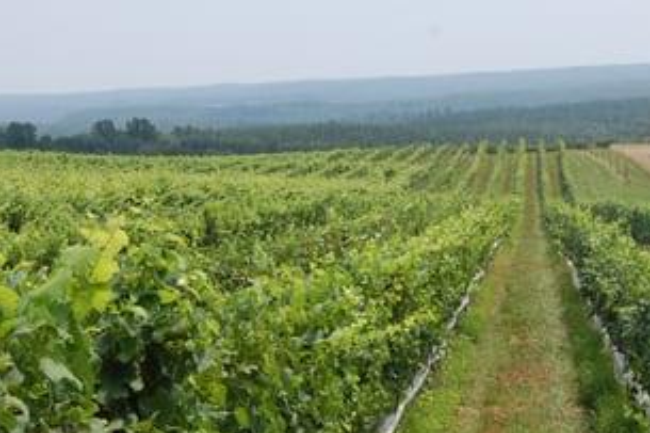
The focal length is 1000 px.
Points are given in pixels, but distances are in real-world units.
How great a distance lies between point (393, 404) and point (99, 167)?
53.5 metres

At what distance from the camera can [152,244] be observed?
15.3 feet

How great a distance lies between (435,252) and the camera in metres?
14.4

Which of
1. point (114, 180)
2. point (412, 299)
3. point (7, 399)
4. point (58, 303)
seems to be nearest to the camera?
point (7, 399)

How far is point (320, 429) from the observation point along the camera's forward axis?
7.29m

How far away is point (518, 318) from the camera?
2042 centimetres

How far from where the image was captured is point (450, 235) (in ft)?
57.3

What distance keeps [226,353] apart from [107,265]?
1.96m

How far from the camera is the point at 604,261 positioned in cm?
1661

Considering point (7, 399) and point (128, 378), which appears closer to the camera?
point (7, 399)

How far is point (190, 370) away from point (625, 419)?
774 centimetres

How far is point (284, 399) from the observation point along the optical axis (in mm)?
6500

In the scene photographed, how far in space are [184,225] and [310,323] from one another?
1645cm

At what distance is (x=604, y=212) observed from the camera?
39564 mm

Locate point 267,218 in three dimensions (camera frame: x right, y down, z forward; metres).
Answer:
(-1.65, 0.07, 28.94)

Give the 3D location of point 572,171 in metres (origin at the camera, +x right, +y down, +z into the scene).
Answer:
(18.99, -3.43, 75.87)

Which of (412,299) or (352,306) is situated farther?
(412,299)

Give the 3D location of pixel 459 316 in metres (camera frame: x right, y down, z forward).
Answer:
(2.57, 1.92, 18.92)

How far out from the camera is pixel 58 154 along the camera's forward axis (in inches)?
2809

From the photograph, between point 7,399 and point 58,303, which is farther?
point 58,303

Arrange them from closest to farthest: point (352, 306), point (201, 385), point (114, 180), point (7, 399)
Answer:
point (7, 399) < point (201, 385) < point (352, 306) < point (114, 180)

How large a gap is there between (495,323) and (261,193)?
16.2 meters

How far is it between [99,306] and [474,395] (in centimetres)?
1066
